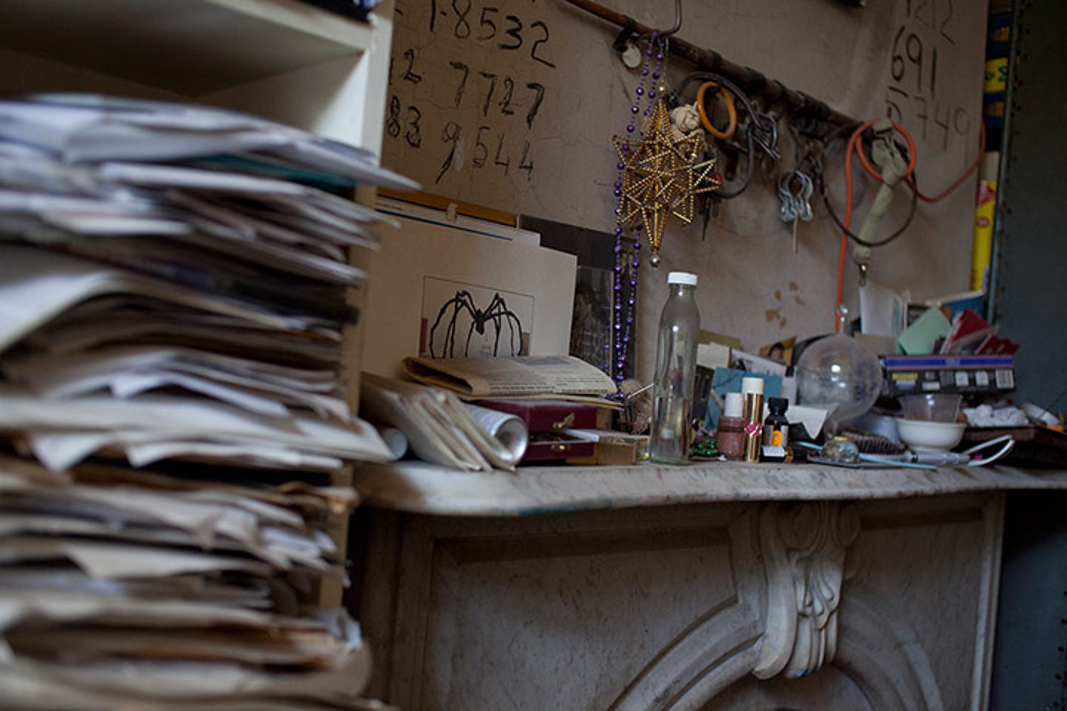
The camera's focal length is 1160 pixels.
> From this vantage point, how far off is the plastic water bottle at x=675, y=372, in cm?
124.1 cm
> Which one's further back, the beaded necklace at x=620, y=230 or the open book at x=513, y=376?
the beaded necklace
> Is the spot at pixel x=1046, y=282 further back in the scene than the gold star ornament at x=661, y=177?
yes
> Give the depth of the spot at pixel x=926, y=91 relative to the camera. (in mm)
1925 mm
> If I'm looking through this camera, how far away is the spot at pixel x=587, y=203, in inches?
55.6 in
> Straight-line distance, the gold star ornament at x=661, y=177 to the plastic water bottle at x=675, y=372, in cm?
30.1 cm
